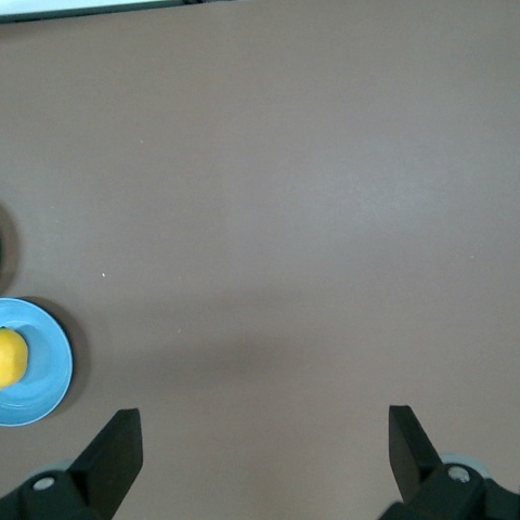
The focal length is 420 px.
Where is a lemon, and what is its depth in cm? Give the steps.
Location: (2, 352)
Opposite edges: (1, 328), (1, 389)
Size in pixels = 389 - 328 = 61 px
Real size ≈ 8.7 cm
Depth = focal length * real size / size in pixels = 420 * 8.7 / 61 = 59.9 cm
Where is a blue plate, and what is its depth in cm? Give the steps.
Location: (20, 405)
Opposite edges: (8, 298), (8, 426)
Size in pixels = 426 - 298 = 128 px
Real size ≈ 19.8 cm
Depth = focal length * real size / size in pixels = 420 * 19.8 / 128 = 65.0 cm
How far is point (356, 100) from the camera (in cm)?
61.7
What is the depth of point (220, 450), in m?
0.655
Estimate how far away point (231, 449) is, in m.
0.654
